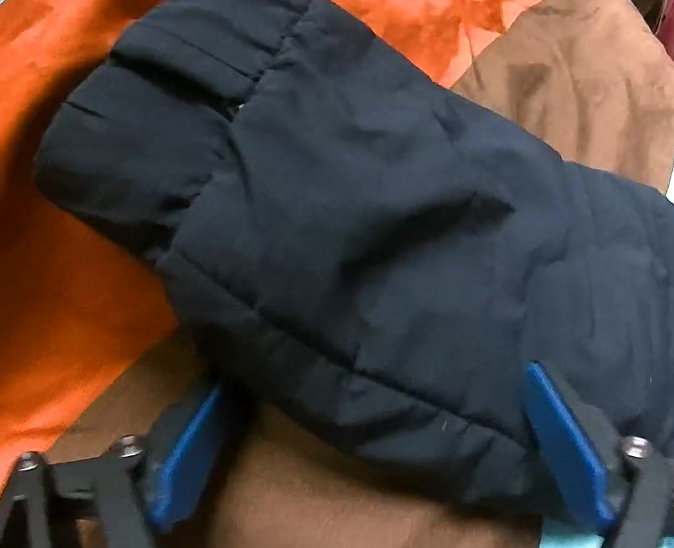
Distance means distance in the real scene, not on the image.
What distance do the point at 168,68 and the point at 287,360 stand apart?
0.243ft

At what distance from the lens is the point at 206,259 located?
7.7cm

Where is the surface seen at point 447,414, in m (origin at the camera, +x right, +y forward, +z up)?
(0.027, 0.093, -0.036)

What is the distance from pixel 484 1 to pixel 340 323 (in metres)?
0.24

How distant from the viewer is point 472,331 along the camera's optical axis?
97mm

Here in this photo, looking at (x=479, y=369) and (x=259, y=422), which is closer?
(x=479, y=369)

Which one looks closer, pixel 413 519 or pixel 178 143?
pixel 178 143

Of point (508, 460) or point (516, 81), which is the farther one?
point (516, 81)

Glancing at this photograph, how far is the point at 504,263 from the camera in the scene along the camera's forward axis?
0.353 feet

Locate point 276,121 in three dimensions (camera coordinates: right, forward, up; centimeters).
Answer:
(-1.5, 8.8, 3.6)

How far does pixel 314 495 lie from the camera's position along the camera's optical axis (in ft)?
0.35

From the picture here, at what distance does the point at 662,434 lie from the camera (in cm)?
10.0

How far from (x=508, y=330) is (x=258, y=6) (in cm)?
11.4

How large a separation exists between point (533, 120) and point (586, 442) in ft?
0.58

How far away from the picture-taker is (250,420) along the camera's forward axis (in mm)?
115

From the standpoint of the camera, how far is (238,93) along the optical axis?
8.6 centimetres

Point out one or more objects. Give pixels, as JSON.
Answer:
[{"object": "bedcover", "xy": [22, 80]}]

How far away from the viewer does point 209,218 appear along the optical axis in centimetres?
7.9
